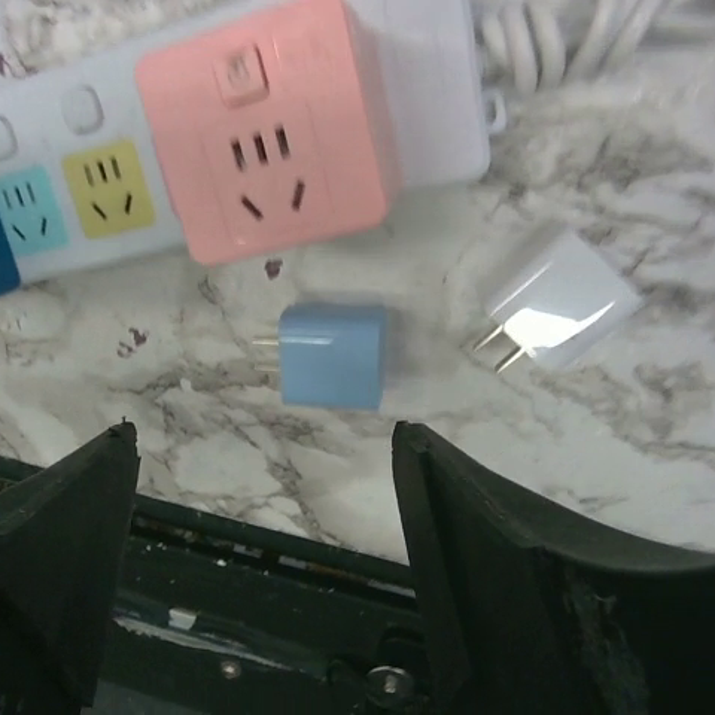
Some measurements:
The horizontal offset in the image from the tool tip to the white power strip is 3 inches left.
Counting only the direction the gripper points, the pink plug is ahead of the jaw tips by 3 inches.
